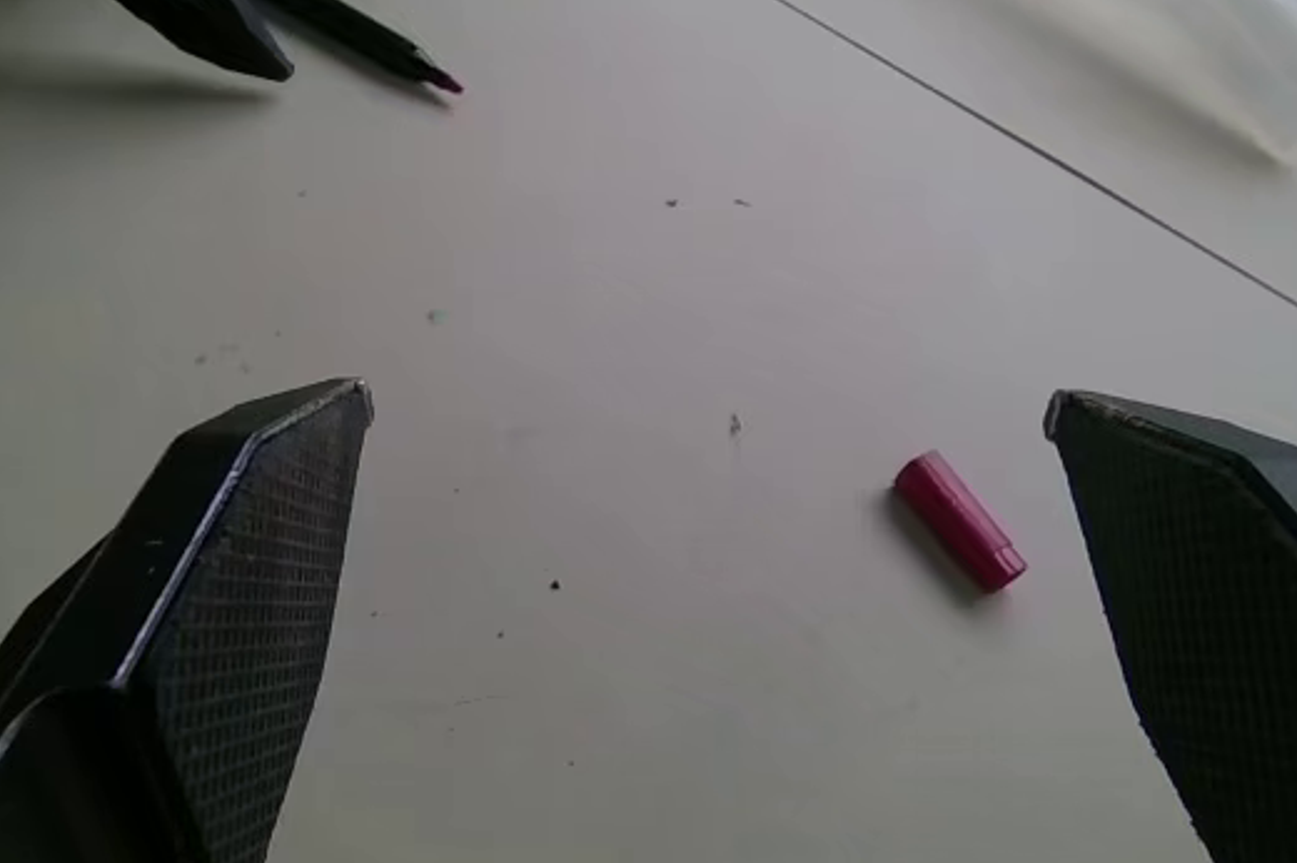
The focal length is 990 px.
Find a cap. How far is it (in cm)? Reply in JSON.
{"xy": [959, 522], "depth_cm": 21.1}
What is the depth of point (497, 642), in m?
0.19
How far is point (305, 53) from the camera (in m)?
0.30
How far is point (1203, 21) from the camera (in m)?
0.33
